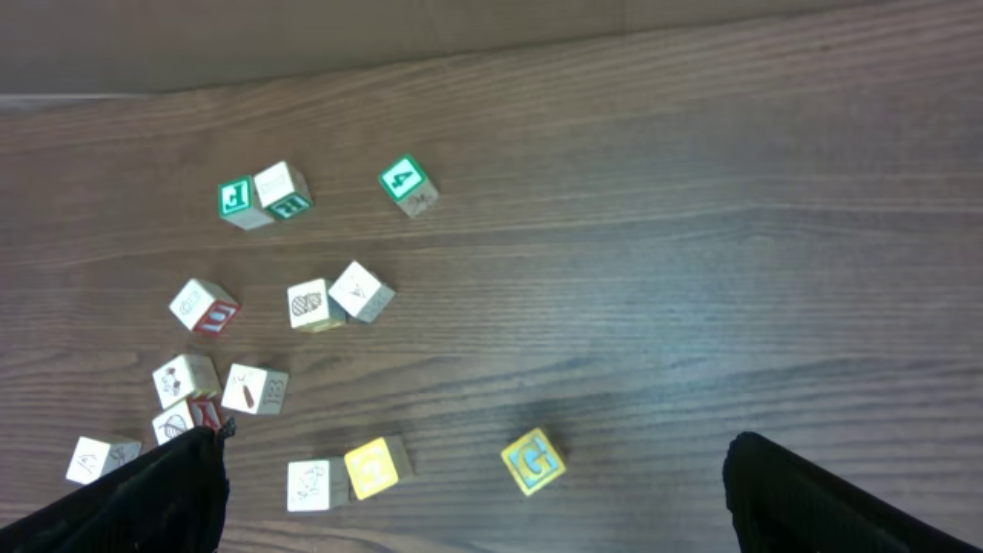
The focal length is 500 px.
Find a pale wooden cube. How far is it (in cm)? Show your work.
Location: (363, 297)
Endpoints: (340, 277), (382, 311)
Span in the image = sqrt((382 - 340)^2 + (311 - 277)^2) = 54 px
Actual span: about 3.9 cm
Depth = focal length * actual span / span in the image = 500 * 3.9 / 54 = 36.1 cm
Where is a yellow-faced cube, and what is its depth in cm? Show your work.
Location: (533, 461)
Endpoints: (518, 439), (547, 482)
Span in the image = sqrt((547 - 518)^2 + (482 - 439)^2) = 52 px
Actual span: about 3.0 cm
Depth = focal length * actual span / span in the image = 500 * 3.0 / 52 = 28.8 cm
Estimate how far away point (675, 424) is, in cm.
31.3
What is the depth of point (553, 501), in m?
0.317
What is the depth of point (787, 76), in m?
0.356
